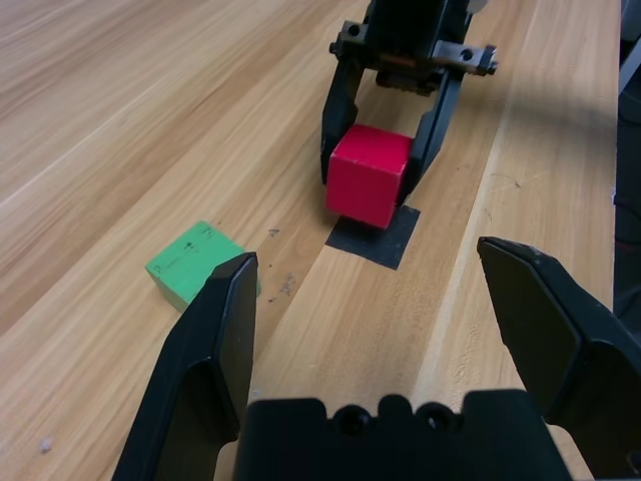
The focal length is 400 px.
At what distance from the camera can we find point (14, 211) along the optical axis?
0.276 m

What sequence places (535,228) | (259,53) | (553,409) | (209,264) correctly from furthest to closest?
1. (259,53)
2. (535,228)
3. (209,264)
4. (553,409)

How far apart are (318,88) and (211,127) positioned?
0.111m

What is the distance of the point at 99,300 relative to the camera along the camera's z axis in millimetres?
235

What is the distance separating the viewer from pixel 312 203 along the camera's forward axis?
0.289 meters

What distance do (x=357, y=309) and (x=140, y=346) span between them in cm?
12.4

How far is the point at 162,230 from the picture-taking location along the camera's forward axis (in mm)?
270

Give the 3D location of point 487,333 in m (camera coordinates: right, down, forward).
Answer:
(0.096, 0.052, 0.227)

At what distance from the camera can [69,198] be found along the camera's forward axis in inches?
11.24

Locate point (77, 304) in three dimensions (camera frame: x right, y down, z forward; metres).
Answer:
(-0.144, 0.036, 0.233)

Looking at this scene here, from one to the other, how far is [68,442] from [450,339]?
0.201m

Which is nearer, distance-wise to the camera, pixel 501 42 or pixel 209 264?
pixel 209 264

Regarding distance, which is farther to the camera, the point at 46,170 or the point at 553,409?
the point at 46,170

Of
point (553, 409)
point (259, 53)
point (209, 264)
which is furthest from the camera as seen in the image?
point (259, 53)

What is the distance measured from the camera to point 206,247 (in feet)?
0.697

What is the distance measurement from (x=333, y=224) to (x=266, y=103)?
0.520ft

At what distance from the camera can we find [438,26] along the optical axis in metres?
0.203

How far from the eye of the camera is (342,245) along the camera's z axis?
10.38 inches

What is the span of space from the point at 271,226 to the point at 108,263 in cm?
10.7

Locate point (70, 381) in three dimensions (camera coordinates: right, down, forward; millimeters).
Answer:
(-131, 72, 205)

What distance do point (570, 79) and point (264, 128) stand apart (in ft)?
1.018

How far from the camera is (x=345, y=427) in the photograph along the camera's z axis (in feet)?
0.204

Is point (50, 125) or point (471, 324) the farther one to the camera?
point (50, 125)
